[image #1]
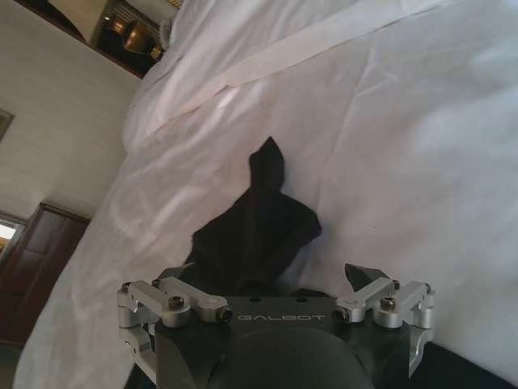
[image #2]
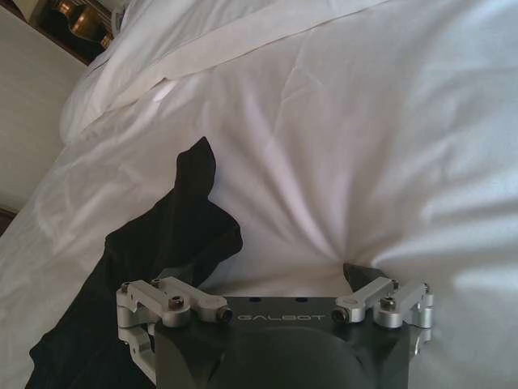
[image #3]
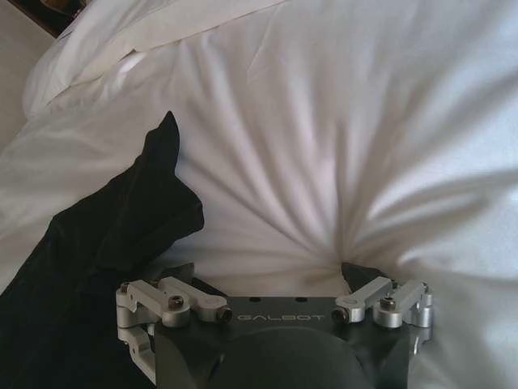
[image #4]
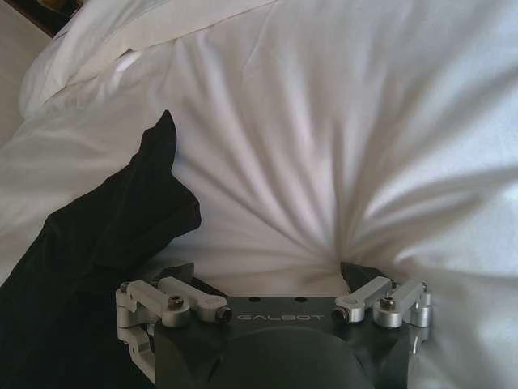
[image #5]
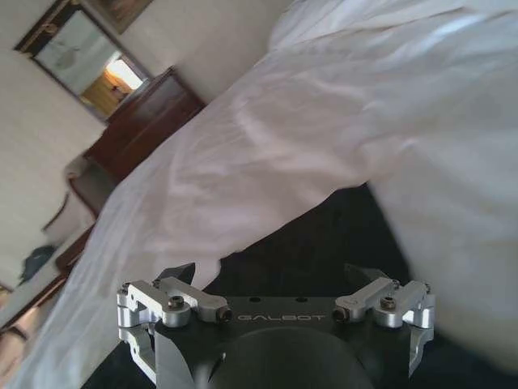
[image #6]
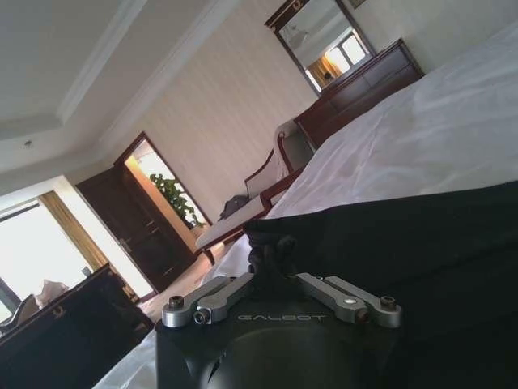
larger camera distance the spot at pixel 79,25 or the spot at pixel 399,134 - the spot at pixel 79,25
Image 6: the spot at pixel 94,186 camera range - 459.6 centimetres
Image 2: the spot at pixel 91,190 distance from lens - 57.0 centimetres
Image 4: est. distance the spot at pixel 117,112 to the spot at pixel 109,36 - 18.0 centimetres
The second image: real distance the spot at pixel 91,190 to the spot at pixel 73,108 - 66.8 centimetres
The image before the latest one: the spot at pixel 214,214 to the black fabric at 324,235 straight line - 26.1 centimetres
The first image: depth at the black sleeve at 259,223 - 31.0 centimetres
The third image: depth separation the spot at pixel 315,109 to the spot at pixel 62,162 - 26.6 centimetres
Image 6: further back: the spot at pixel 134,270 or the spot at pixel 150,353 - the spot at pixel 134,270
